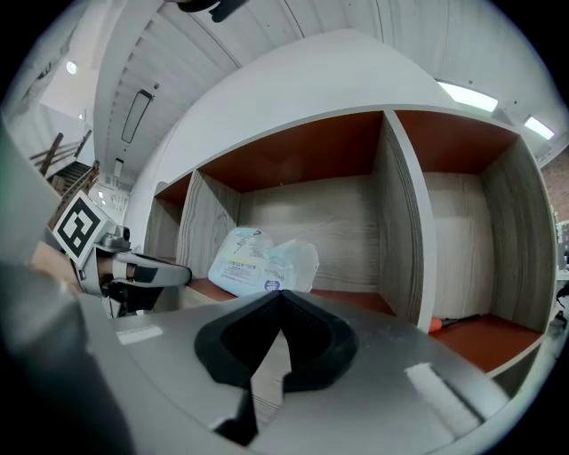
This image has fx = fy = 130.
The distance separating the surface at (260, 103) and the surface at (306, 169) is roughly 44.0 cm.
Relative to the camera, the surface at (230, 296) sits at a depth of 15.3 cm.
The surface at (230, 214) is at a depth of 29.7 cm.
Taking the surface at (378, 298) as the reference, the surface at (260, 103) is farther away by 25.8 cm.
